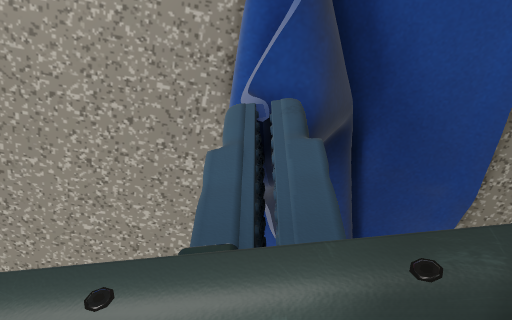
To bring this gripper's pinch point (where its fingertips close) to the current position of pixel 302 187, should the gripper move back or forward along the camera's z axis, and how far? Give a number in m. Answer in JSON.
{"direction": "back", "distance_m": 0.052}

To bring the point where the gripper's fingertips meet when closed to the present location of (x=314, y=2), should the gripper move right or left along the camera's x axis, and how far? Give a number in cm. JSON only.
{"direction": "right", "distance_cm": 1.9}

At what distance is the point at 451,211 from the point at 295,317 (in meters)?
0.282

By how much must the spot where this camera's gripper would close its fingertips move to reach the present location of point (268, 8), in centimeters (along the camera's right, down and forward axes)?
(0.3, -6.5, 7.1)

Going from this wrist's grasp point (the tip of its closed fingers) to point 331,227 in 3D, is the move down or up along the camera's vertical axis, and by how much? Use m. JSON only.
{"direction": "down", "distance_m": 0.026}

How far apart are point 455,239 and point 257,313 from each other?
34 millimetres

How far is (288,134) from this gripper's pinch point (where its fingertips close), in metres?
0.029

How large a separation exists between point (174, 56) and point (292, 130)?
0.488ft

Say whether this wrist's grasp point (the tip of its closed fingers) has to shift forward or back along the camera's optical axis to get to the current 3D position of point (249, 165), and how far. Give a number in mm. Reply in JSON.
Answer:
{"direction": "back", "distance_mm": 39}

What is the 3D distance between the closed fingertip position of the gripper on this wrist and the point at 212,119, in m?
0.127

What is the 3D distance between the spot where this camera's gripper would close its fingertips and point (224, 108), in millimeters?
123

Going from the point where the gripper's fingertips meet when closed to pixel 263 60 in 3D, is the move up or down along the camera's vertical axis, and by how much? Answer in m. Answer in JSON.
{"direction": "up", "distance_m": 0.027}

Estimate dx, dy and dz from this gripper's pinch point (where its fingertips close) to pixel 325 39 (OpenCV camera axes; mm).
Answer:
(25, -38, 29)

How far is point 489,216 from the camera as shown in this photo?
12.84 inches

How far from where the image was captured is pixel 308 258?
75mm

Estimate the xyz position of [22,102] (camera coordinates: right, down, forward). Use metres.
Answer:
(-0.141, -0.035, 0.281)

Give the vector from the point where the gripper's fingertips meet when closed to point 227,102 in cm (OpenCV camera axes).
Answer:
(-2.1, -2.3, 11.7)

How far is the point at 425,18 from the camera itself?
0.249 m

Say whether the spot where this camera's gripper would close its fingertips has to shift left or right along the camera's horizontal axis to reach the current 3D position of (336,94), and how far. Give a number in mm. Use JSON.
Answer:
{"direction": "right", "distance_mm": 31}

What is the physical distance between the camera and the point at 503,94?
0.271 m
